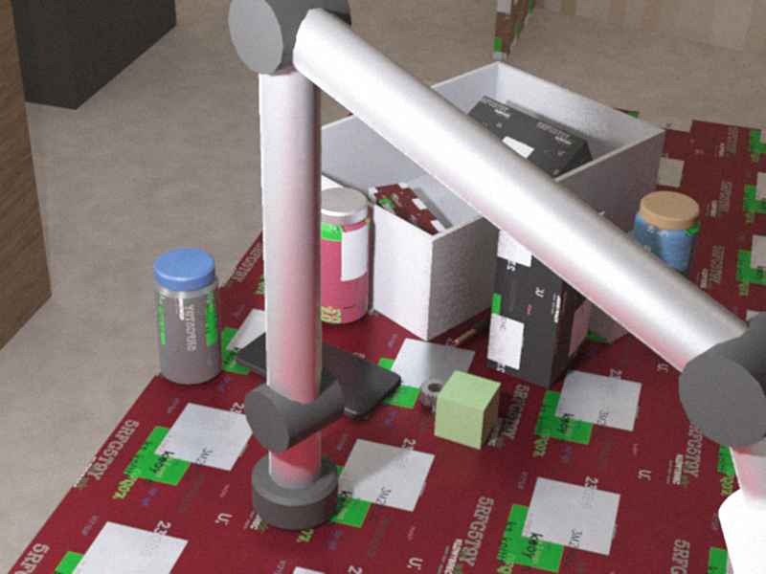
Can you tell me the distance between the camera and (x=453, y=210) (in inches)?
58.82

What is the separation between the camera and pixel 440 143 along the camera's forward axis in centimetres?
75.2

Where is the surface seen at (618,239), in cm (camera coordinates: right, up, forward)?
(13.4, 2.7, 70.9)

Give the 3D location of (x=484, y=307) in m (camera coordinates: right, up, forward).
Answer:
(0.109, -0.022, 1.322)

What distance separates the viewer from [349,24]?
32.67 inches

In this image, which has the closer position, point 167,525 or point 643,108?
point 167,525

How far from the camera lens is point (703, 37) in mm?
4112

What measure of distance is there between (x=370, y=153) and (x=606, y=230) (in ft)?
2.587

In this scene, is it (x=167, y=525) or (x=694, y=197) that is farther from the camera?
(x=694, y=197)

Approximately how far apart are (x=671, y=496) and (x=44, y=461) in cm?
149.9

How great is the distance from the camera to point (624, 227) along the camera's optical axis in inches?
57.40

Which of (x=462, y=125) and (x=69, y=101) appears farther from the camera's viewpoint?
(x=69, y=101)

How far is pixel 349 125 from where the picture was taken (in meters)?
1.432

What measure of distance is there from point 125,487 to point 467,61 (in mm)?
3026

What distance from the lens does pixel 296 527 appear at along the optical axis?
1033 millimetres

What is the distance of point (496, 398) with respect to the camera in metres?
1.143

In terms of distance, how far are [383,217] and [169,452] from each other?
32.0 centimetres

